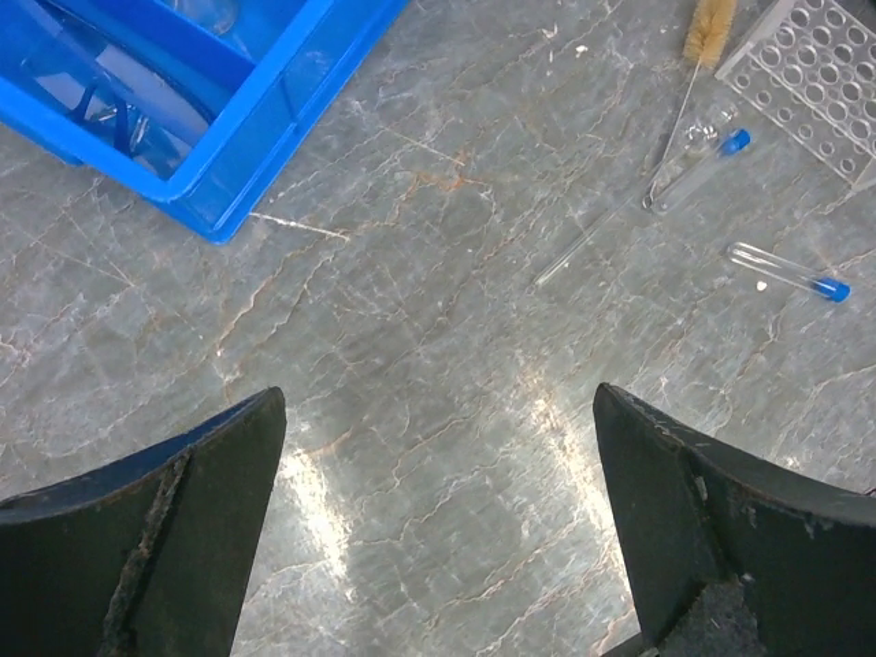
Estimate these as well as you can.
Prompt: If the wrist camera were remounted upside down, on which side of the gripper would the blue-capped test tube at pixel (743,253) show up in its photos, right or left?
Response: left

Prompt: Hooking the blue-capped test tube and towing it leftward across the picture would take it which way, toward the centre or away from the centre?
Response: toward the centre

